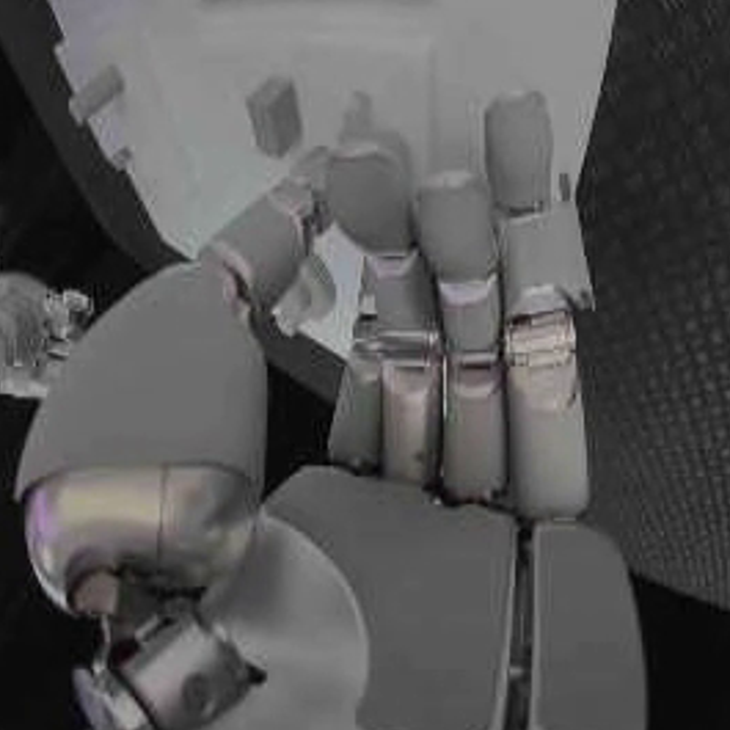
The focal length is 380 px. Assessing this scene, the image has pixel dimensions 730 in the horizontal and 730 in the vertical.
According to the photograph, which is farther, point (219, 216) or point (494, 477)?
point (219, 216)

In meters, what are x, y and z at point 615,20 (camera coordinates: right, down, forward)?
(0.072, -0.068, 0.069)

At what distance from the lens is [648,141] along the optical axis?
8.7 cm

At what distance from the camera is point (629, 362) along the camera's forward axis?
15.0cm

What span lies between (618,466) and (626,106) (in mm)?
189

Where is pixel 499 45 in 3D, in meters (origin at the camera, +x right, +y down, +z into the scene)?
(0.041, -0.070, 0.086)

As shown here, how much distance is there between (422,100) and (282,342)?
0.31 m

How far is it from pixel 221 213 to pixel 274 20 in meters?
0.15

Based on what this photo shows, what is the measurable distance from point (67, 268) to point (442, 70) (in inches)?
57.83

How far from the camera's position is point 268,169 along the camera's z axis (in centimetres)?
17.8

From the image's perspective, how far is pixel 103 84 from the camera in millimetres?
161

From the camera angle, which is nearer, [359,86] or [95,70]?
[359,86]

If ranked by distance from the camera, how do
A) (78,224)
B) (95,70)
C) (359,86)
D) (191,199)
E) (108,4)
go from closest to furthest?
1. (359,86)
2. (108,4)
3. (95,70)
4. (191,199)
5. (78,224)

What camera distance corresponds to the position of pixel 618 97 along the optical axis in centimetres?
8.3

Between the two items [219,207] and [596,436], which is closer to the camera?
[596,436]

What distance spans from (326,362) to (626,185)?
0.28 metres

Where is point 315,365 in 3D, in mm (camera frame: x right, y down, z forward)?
(-50, 0, 375)

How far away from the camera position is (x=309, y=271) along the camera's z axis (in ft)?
0.69

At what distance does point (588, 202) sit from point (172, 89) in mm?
218

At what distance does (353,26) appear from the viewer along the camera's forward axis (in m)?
0.10

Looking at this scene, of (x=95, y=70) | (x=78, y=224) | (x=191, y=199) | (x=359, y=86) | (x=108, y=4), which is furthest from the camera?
(x=78, y=224)

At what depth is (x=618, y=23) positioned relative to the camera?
0.227 ft

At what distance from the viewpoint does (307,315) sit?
25.3cm
